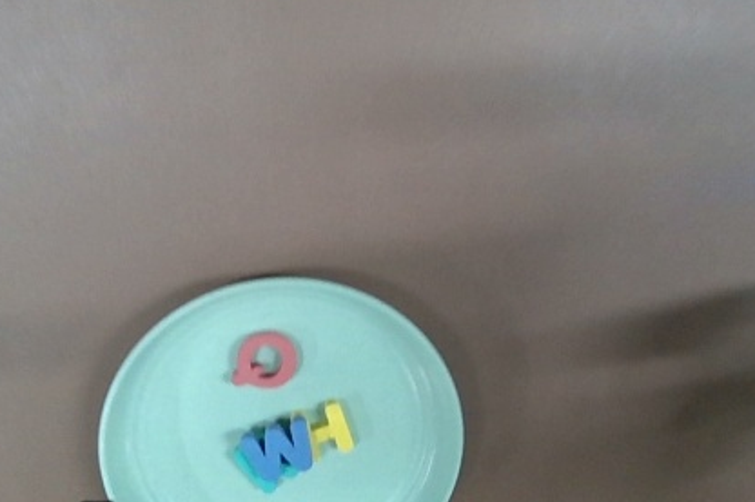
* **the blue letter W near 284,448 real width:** 3.9 centimeters
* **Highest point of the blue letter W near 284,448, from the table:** 2.0 centimeters
